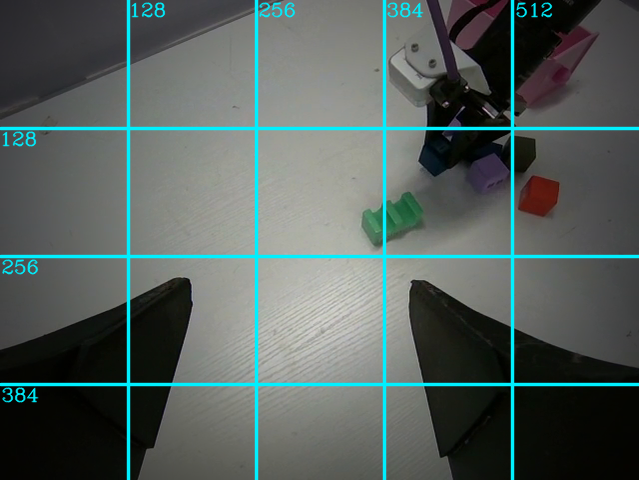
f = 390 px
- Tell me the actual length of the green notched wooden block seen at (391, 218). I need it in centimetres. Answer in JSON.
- {"value_cm": 6.5}
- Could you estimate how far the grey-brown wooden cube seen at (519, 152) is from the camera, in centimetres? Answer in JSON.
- {"value_cm": 44.4}
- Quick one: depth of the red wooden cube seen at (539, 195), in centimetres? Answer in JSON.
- {"value_cm": 41.9}
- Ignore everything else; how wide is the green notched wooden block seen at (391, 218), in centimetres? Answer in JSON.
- {"value_cm": 4.1}
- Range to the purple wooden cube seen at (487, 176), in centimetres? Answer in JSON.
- {"value_cm": 43.3}
